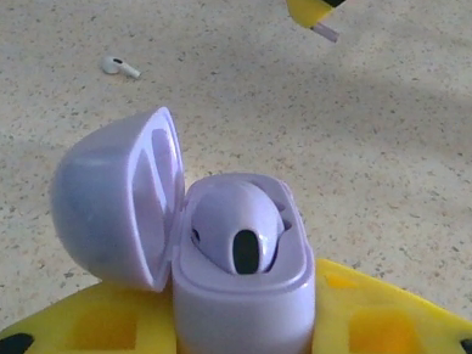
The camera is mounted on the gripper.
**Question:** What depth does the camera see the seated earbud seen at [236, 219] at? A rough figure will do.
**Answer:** Somewhere near 64 millimetres.

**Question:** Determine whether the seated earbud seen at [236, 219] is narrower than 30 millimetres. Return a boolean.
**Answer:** True

